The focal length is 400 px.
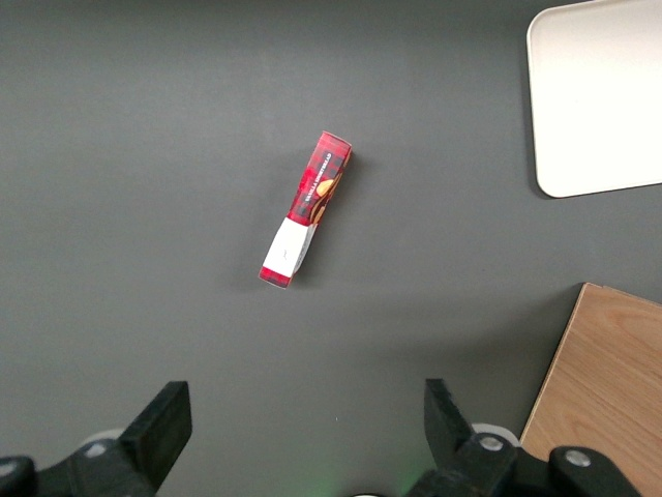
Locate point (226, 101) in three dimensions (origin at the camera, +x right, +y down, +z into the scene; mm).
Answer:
(-162, -229, 602)

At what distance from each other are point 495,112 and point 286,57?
0.320m

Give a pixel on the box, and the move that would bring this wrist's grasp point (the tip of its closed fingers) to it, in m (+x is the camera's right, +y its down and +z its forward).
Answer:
(306, 208), offset (-0.024, -0.112, 0.369)

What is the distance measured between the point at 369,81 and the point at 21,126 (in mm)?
542

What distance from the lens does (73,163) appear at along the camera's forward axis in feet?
2.049

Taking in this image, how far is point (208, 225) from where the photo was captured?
2.071ft

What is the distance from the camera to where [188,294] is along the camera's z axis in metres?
0.650

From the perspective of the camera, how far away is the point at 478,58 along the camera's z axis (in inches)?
22.77

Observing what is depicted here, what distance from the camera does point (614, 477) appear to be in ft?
0.292

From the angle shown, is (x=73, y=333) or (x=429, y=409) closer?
(x=429, y=409)

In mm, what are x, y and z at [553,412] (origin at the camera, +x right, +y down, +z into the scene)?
(330, 238, 598)

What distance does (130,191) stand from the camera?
0.628 meters

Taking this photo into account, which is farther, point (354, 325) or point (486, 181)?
point (354, 325)

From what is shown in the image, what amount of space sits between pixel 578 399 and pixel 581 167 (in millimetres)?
336

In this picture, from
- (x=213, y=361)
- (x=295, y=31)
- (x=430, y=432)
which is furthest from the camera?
(x=213, y=361)

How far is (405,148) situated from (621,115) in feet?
1.029

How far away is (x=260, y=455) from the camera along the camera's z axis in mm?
690

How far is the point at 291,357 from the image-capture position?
65.9 cm
